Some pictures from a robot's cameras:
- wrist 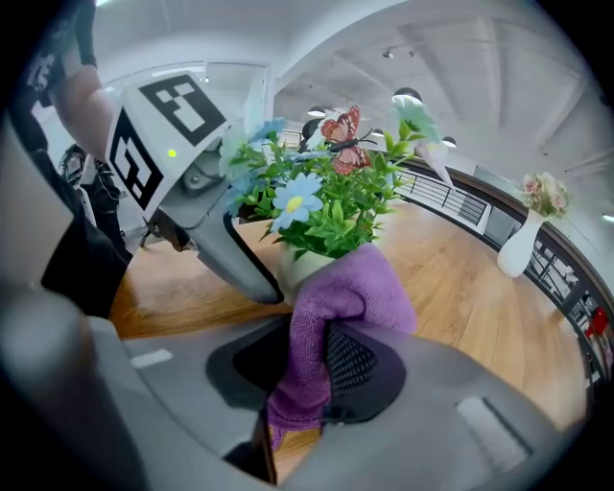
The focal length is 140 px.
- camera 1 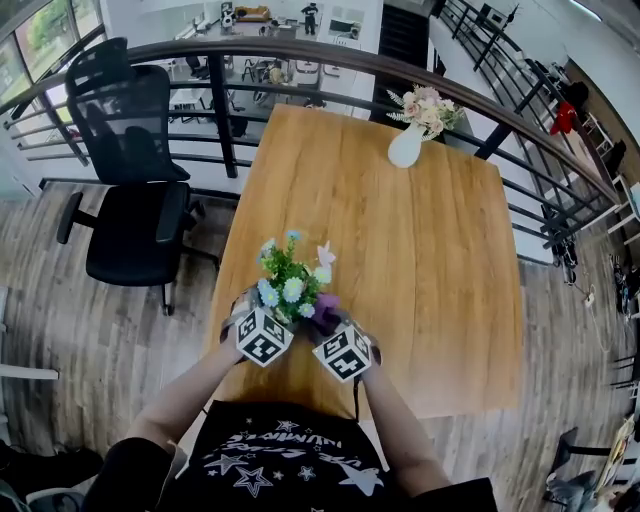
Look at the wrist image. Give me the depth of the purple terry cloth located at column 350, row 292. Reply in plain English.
9.2 cm or so.
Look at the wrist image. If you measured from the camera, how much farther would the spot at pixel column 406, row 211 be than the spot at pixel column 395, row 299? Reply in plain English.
Just about 40.7 cm.
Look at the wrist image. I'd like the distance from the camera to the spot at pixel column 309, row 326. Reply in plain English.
About 8.6 cm.
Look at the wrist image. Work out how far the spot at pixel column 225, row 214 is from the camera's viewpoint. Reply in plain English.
10.3 cm or so.
